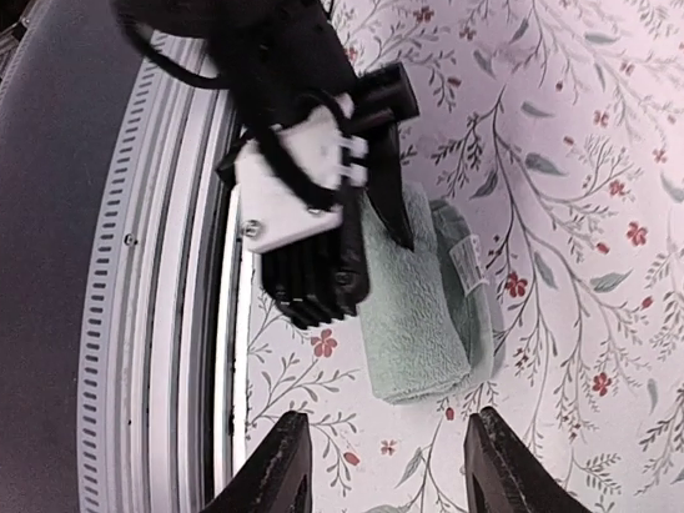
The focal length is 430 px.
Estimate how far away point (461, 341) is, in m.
0.237
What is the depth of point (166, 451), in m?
0.259
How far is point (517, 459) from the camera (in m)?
0.067
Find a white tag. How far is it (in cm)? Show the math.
Pixel: (464, 256)
Edge pixels: (461, 240), (479, 285)
Size in the image = sqrt((479 - 461)**2 + (285 - 240)**2) = 48 px
True size ~ 3.1 cm
Distance = focal length * true size / size in the image = 430 * 3.1 / 48 = 27.8 cm
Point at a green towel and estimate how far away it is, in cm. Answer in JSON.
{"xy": [426, 326], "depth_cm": 22.9}
